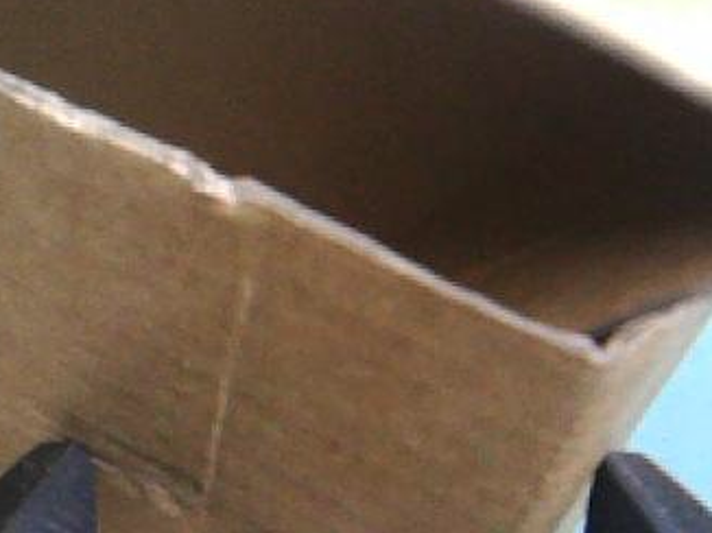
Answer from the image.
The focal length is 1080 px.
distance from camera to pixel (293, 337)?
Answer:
10.3 cm
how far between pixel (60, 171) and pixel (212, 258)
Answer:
1.7 cm
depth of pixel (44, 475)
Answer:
10.7 cm
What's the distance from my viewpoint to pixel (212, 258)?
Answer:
10.1 cm
